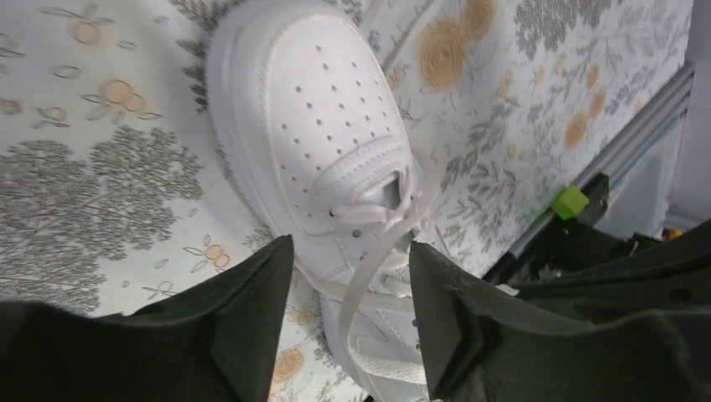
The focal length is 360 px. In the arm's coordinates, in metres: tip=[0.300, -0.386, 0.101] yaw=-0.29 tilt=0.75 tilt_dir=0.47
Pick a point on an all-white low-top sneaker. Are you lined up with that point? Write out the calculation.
All-white low-top sneaker: at (336, 180)
Going straight down, the gripper lands at: (320, 226)
Gap right in the picture ≈ 0.008 m
Gap up in the picture ≈ 0.022 m
Picture right, in the arm's axes = (cos(yaw), sin(yaw)) = (cos(-0.29), sin(-0.29)) = (0.958, -0.286)
Picture up, in the arm's axes = (-sin(yaw), cos(yaw)) = (0.286, 0.958)
Move = gap right × picture right + gap up × picture up = 0.008 × (0.958, -0.286) + 0.022 × (0.286, 0.958) = (0.014, 0.019) m
Goal = tip + move = (0.300, -0.386) + (0.014, 0.019) = (0.314, -0.367) m
Distance to move = √(0.014² + 0.019²) = 0.024 m
Lined up (within 0.02 m)? 0.024 ≥ 0.02, so no
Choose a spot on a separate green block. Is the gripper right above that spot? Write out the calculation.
Separate green block: at (571, 201)
Going straight down, the gripper lands at: (320, 226)
Gap right in the picture ≈ 0.336 m
Gap up in the picture ≈ -0.072 m (measured in the arm's xy plane; from this camera angle, the point appears above the landing spot)
Picture right, in the arm's axes = (cos(yaw), sin(yaw)) = (cos(-0.29), sin(-0.29)) = (0.958, -0.286)
Picture up, in the arm's axes = (-sin(yaw), cos(yaw)) = (0.286, 0.958)
Move = gap right × picture right + gap up × picture up = 0.336 × (0.958, -0.286) + (-0.072) × (0.286, 0.958) = (0.301, -0.165) m
Goal = tip + move = (0.300, -0.386) + (0.301, -0.165) = (0.601, -0.551) m
Distance to move = √(0.301² + (-0.165)²) = 0.343 m
Lined up (within 0.02 m)? 0.343 ≥ 0.02, so no
